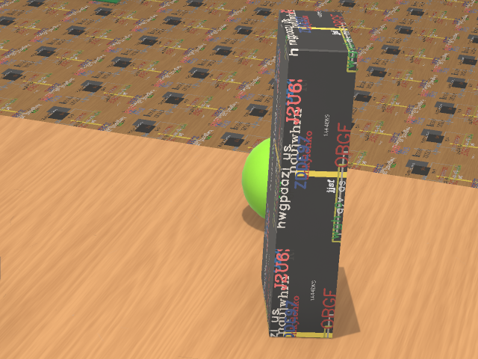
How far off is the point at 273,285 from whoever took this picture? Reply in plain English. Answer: The depth is 0.827m.
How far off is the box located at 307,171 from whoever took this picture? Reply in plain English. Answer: The depth is 0.800m.
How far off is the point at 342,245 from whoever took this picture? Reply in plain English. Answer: The depth is 0.965m.
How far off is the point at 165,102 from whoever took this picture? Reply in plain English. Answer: The depth is 3.078m.
